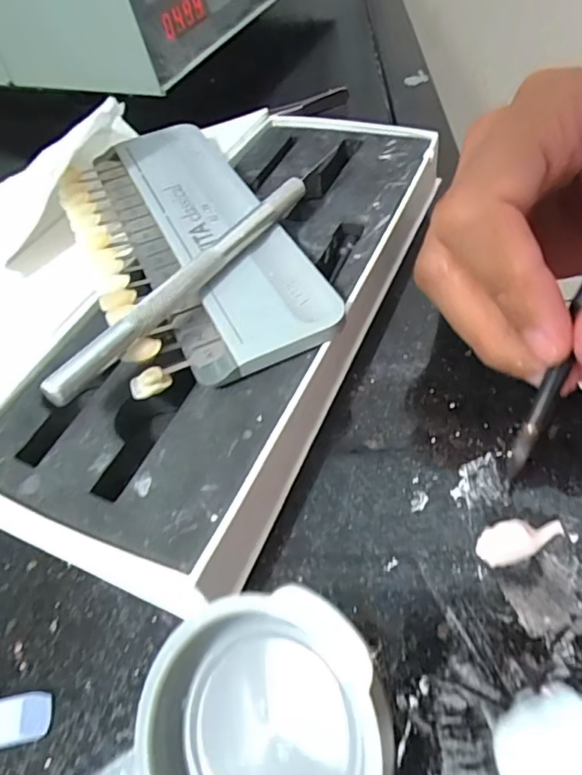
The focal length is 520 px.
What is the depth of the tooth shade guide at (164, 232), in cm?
18.6
